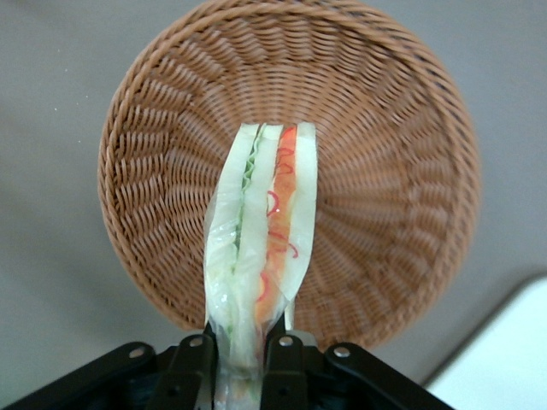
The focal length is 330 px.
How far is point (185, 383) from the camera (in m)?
0.089
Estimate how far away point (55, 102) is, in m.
0.316
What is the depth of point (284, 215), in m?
0.150
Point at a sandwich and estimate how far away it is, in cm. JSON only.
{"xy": [261, 231], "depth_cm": 14.4}
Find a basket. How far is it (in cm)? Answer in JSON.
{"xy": [385, 171], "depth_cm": 27.7}
